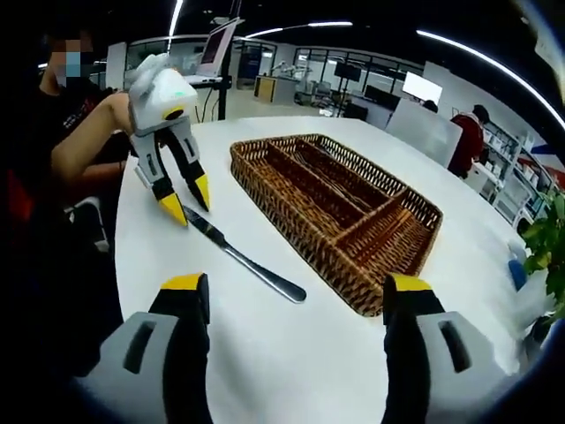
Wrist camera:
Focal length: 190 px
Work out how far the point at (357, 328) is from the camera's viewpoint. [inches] I'd estimate 6.1 in.
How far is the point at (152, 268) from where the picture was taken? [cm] About 16.1 cm from the camera.
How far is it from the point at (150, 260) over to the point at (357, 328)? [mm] ~249 mm
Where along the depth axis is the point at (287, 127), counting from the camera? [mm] I'd say 634 mm.
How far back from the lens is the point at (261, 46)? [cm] Estimated at 454.4 cm.
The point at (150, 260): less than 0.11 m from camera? No.
